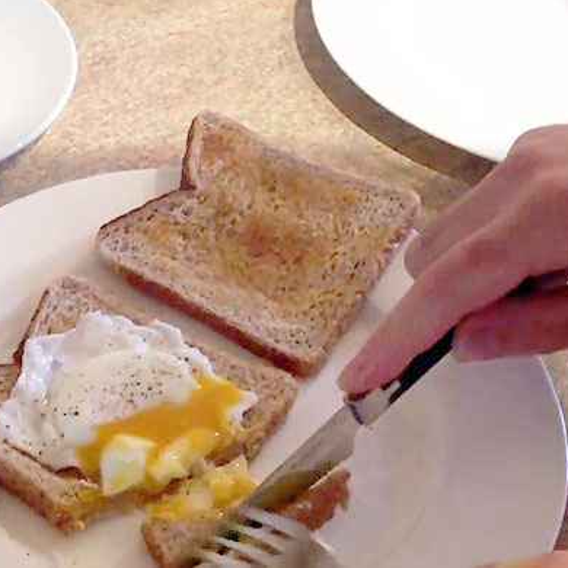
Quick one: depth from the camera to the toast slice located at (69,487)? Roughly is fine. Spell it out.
Forty-eight centimetres
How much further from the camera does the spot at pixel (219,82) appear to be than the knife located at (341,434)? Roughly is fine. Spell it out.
Twenty centimetres
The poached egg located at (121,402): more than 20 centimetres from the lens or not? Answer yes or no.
Yes
